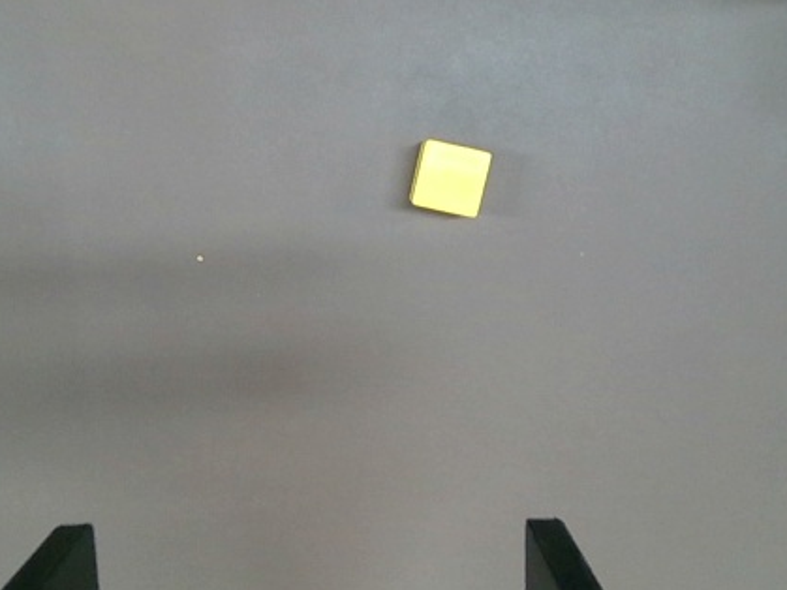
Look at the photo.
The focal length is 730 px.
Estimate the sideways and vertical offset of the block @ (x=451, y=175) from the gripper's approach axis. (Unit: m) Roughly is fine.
right by 0.08 m; up by 0.09 m
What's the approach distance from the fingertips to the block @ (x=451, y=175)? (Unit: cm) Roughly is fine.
40 cm
